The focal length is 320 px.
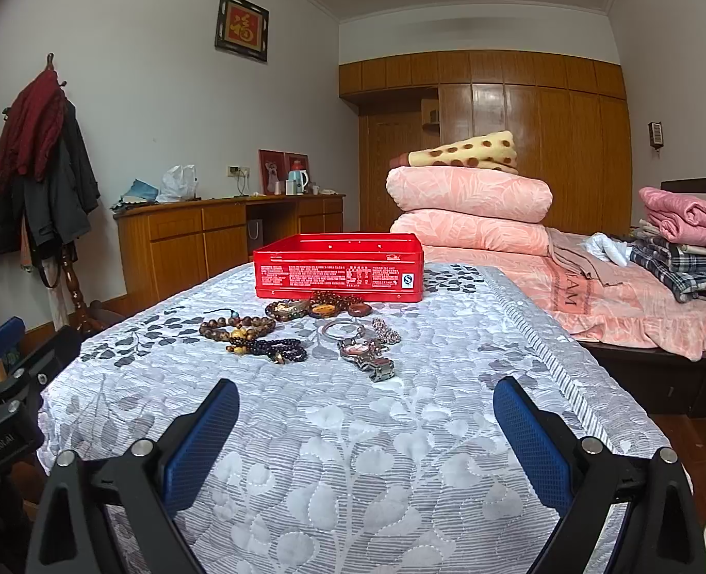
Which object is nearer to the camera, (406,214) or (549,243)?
(549,243)

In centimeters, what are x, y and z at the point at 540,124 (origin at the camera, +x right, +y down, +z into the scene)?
(206.7, -183.1, 274.6)

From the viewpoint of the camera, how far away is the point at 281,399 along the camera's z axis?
0.707 ft

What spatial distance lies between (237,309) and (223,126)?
248.9 centimetres

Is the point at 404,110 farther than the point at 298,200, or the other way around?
the point at 404,110

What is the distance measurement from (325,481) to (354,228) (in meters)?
4.461

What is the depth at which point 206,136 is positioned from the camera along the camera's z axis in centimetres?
212.6

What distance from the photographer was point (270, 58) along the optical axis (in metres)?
2.527

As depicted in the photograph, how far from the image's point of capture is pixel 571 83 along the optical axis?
7.853ft

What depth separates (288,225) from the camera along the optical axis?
8.648ft

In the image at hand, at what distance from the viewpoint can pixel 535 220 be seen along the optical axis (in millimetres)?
1029

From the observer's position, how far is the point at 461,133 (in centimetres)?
321.3

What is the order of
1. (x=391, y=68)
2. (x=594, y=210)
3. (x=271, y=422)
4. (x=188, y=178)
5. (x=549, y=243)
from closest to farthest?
(x=271, y=422), (x=549, y=243), (x=188, y=178), (x=594, y=210), (x=391, y=68)

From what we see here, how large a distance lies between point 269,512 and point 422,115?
4192 millimetres

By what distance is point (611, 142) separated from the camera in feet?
7.776

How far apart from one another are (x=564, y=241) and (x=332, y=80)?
372.0 cm

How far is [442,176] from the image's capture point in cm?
112.2

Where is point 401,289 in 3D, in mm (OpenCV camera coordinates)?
(66, 4, 429)

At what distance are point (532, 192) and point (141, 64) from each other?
2.490 metres

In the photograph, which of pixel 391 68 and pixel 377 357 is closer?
pixel 377 357

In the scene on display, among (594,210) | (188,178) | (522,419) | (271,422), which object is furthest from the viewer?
(594,210)

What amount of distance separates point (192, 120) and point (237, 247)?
1118 millimetres

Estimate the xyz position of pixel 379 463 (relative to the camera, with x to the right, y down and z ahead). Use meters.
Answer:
(0.014, 0.097, 0.154)
